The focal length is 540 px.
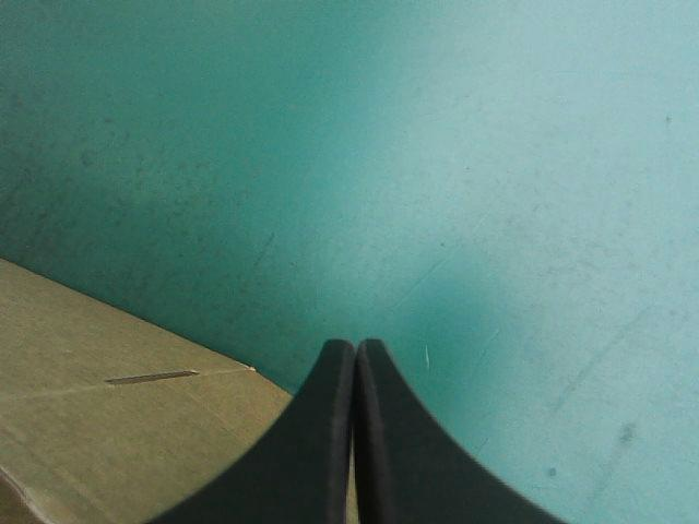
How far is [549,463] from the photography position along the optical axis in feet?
0.82

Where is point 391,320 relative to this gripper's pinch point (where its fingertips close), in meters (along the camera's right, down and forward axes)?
(0.020, 0.010, 0.146)

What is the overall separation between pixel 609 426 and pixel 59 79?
342 mm

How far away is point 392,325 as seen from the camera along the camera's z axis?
268 millimetres

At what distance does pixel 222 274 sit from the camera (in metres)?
0.29

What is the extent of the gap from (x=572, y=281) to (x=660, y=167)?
2.59 inches

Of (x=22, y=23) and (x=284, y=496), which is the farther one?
(x=22, y=23)

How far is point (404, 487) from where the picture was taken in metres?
0.07

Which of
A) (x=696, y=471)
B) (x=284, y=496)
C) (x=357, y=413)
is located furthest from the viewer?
(x=696, y=471)

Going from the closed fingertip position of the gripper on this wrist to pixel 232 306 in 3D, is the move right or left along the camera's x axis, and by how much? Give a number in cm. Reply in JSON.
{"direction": "left", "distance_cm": 6.3}

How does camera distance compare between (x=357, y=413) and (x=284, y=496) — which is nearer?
(x=284, y=496)

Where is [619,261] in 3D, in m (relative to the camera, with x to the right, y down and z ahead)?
(0.126, 0.012, 0.252)

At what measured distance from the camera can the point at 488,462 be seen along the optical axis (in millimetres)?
256

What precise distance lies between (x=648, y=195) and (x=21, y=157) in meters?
0.34

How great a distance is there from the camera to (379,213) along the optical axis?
0.27 metres

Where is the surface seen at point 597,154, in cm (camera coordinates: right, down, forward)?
(11.8, -3.9, 25.7)

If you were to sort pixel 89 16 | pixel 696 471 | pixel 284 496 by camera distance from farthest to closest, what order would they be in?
pixel 89 16, pixel 696 471, pixel 284 496

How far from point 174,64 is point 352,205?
12.8cm

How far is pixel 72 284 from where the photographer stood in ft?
1.00

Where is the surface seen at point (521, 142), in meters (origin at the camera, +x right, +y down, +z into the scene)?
(0.084, -0.046, 0.264)

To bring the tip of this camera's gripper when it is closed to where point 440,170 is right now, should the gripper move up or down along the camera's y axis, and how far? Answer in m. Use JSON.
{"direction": "up", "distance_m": 0.065}

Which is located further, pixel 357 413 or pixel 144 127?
pixel 144 127

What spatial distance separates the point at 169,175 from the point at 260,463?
0.819 ft

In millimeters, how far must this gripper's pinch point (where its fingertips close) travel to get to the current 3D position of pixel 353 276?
151

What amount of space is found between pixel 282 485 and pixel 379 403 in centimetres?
2.7

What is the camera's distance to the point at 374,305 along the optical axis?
10.63 inches

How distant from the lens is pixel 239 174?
0.949 ft
